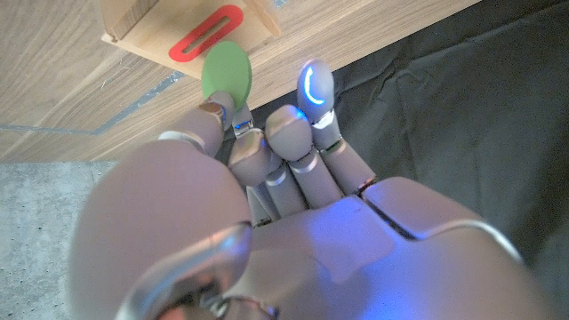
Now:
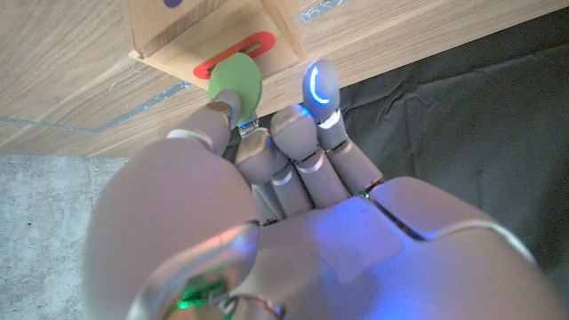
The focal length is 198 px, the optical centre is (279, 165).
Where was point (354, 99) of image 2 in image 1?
[346, 81]
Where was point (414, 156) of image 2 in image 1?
[409, 133]
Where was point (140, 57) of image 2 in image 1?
[113, 40]
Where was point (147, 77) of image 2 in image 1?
[136, 73]
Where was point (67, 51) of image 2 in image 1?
[54, 50]
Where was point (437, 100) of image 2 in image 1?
[430, 75]
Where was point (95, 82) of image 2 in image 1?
[86, 81]
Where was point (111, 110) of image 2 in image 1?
[106, 110]
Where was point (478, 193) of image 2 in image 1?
[475, 165]
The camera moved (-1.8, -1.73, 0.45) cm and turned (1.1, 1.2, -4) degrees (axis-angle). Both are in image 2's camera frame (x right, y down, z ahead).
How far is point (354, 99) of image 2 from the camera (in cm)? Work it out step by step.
Same point in image 1: (346, 81)
Lens distortion: small, but non-square pixels can throw off triangulation
Depth by eye: about 46.5 cm
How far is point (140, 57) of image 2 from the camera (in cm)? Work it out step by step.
Same point in image 1: (113, 40)
Lens distortion: small, but non-square pixels can throw off triangulation
Depth by eye: about 12.1 cm
